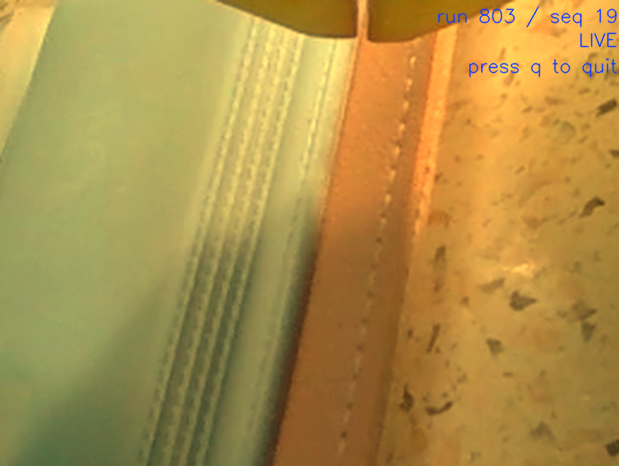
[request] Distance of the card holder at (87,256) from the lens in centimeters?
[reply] Its depth is about 11.7 cm.
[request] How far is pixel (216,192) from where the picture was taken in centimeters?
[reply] The depth is 10.8 cm.
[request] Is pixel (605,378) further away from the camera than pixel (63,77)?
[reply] no
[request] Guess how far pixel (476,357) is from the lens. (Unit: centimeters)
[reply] The depth is 8.8 cm.
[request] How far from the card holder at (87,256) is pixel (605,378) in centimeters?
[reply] About 6.6 cm apart.
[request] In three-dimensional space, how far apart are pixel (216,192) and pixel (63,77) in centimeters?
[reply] Around 4.8 cm.
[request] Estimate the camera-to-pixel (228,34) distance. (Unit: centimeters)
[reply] That's 12.1 cm.
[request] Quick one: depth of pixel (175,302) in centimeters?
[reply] The camera is 10.3 cm from pixel (175,302).
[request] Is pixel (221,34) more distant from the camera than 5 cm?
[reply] yes
